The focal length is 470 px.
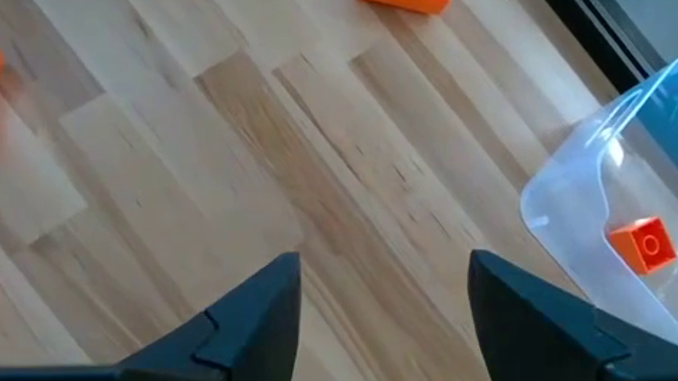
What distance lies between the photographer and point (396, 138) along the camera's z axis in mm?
309

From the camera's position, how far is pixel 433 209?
1.002ft

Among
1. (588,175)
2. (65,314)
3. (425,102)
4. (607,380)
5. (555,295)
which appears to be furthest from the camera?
(425,102)

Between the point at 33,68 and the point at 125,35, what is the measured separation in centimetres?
5.2

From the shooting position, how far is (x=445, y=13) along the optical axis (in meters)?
0.34

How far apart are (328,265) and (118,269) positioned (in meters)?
0.12

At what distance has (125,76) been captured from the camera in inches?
10.55

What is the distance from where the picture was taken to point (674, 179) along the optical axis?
37.2 cm

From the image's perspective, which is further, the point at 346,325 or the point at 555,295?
the point at 346,325

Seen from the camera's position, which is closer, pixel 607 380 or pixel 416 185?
pixel 607 380

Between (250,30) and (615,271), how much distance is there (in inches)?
10.67

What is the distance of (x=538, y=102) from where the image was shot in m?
0.35

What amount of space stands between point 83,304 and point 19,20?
0.529ft

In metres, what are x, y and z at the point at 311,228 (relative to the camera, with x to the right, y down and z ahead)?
(-0.016, 0.023, 0.279)

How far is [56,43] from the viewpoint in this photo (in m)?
0.26

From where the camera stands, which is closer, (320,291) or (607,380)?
(607,380)

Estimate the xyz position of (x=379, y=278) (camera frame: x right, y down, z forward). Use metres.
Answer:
(0.025, 0.054, 0.284)

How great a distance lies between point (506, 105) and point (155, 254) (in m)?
0.26

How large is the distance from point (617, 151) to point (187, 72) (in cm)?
32.3

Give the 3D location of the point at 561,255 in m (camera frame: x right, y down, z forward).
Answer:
(0.153, 0.045, 0.317)

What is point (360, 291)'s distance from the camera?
0.28m

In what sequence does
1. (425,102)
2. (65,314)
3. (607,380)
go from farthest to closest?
(425,102) → (65,314) → (607,380)

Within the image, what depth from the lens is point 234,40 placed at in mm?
292
